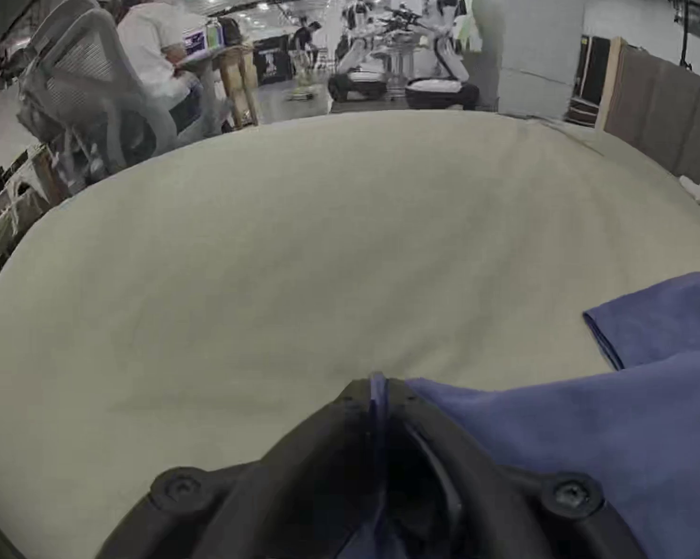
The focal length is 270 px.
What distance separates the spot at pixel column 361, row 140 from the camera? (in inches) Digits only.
14.6

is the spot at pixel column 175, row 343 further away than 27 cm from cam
no

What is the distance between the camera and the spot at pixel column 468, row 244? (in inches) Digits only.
7.6

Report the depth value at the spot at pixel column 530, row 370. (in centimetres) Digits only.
12.1

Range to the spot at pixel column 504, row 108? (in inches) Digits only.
82.5

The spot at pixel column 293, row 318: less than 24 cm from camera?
yes

